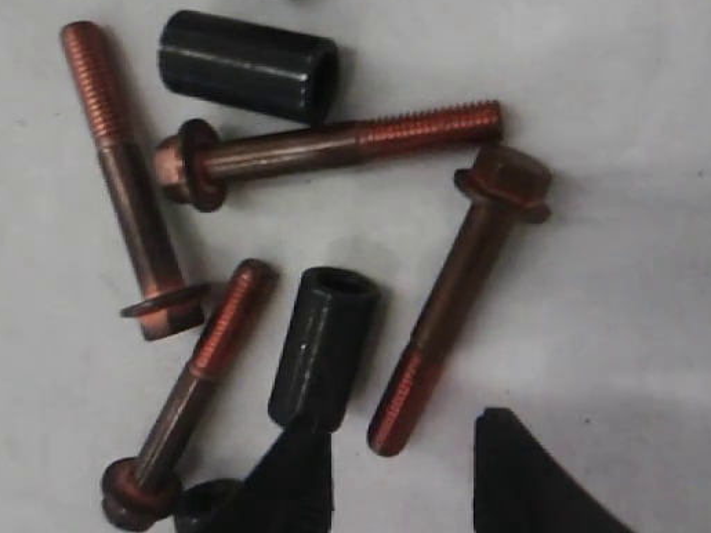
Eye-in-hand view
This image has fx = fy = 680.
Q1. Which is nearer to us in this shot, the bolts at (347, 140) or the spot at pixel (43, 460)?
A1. bolts at (347, 140)

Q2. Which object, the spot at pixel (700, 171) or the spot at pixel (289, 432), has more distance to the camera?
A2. spot at pixel (700, 171)

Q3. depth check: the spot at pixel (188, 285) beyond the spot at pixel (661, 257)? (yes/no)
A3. Yes.

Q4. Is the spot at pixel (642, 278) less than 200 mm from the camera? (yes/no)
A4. Yes.

